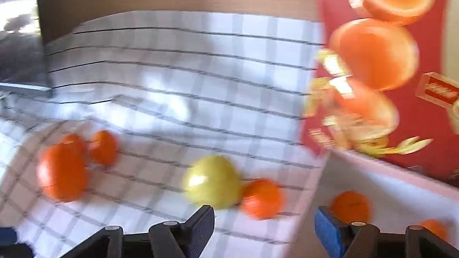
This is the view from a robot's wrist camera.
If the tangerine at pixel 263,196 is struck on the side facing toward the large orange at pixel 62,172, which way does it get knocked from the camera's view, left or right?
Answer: right
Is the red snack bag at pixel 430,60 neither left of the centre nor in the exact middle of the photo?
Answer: yes
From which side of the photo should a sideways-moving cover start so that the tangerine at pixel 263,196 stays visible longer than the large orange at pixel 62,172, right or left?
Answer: left
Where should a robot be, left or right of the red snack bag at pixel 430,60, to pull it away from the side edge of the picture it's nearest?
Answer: left
